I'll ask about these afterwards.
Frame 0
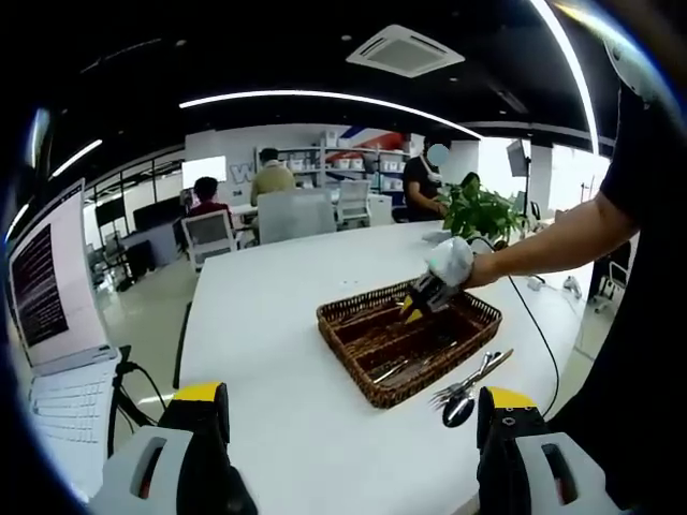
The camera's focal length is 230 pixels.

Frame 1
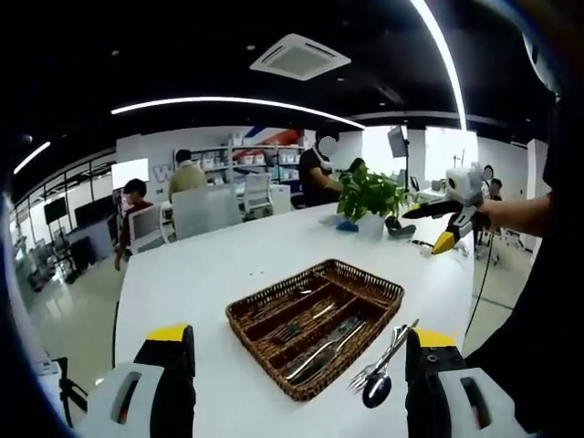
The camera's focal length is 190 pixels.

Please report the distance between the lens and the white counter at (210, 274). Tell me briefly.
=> Approximately 596 mm.
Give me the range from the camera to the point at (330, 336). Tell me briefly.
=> That's 352 mm.
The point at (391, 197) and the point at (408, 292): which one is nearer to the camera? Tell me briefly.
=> It's the point at (408, 292).
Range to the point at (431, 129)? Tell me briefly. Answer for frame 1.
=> I'd estimate 3819 mm.
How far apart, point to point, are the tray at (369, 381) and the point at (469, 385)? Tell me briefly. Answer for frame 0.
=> That's roughly 188 mm.
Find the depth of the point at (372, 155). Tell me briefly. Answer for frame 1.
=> Roughly 5169 mm.
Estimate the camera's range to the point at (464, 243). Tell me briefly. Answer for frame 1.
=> I'd say 664 mm.
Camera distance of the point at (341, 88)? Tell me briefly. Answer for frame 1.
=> 2959 mm.
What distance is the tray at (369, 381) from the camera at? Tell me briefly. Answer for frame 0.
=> That's 303 mm.
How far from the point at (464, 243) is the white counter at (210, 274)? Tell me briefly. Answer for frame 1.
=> Around 1077 mm, point to point.
